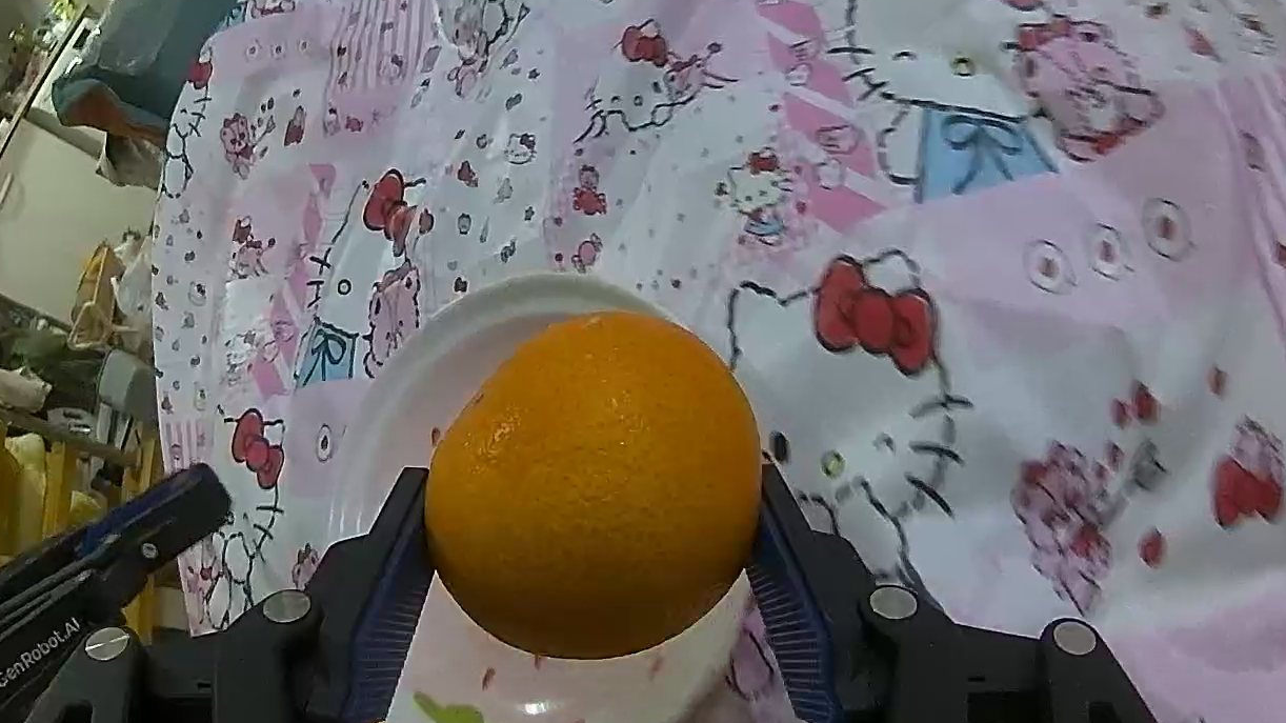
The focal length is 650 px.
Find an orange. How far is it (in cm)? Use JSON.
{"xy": [594, 490], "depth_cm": 9.0}
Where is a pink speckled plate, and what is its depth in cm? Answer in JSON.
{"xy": [500, 719], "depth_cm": 20.7}
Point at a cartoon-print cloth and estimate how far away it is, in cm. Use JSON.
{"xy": [980, 29], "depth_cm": 19.3}
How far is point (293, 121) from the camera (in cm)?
43.5
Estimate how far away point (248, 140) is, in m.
0.451
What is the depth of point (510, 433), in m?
0.097
